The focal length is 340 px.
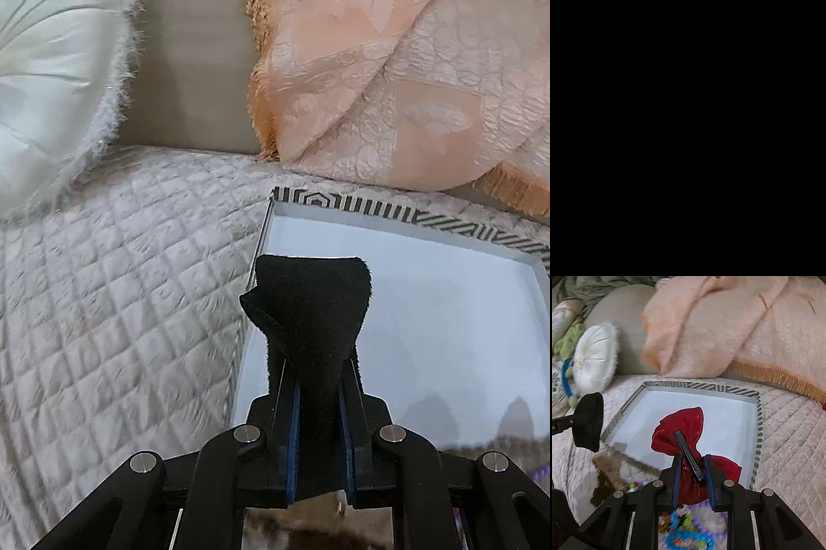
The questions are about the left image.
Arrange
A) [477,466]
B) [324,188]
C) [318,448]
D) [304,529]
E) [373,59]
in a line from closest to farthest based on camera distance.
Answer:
[477,466]
[318,448]
[304,529]
[373,59]
[324,188]

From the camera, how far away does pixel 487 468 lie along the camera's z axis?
54mm

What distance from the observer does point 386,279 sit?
11.79 inches

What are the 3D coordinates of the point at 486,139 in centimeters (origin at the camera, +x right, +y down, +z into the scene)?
(23.4, -16.0, 30.4)

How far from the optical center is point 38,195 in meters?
0.317

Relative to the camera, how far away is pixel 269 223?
317mm

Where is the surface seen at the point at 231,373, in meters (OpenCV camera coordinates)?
(-0.033, 0.072, 0.240)

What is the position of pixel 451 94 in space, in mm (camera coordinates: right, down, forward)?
(189, -206, 298)

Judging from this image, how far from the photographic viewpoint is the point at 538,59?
236 millimetres

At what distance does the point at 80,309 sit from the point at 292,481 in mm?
277

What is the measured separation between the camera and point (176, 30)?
335mm

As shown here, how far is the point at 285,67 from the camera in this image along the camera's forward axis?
0.296 m

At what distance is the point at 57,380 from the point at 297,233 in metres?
0.260

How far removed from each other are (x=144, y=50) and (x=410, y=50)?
333 millimetres

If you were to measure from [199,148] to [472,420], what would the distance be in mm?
471

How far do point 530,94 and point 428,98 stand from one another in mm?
126

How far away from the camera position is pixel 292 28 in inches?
11.05

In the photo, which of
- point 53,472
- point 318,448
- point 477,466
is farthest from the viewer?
point 53,472

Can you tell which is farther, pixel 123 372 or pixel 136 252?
pixel 136 252

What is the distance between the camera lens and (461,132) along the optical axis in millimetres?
314

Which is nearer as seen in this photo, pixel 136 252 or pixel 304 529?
pixel 304 529

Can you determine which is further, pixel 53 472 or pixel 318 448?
pixel 53 472

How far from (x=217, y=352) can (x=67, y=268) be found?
18.7 centimetres
